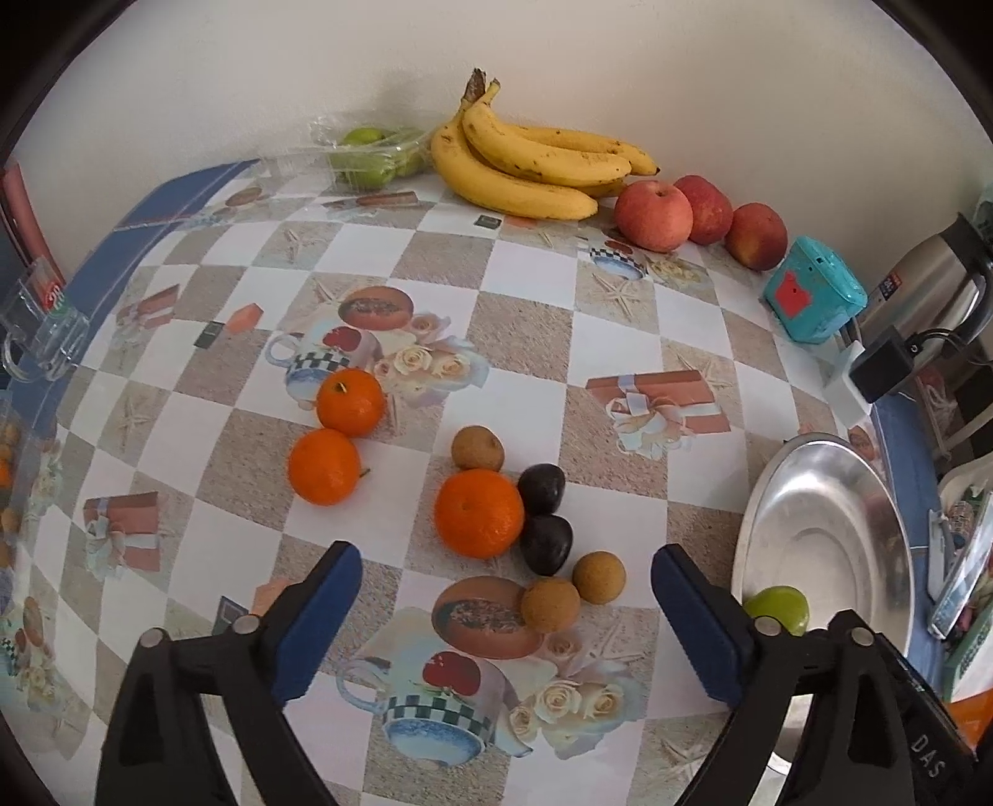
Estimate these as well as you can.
Pushing the brown fruit at x=477, y=446 in a straight line until it touches the green fruit at x=784, y=602: which way does the brown fruit at x=477, y=446 travel in the camera's view, left or right? Right.
With the camera turning rightward, would whatever is at the centre of the current view leave the shot later or earlier than the green fruit at x=784, y=602? Earlier.
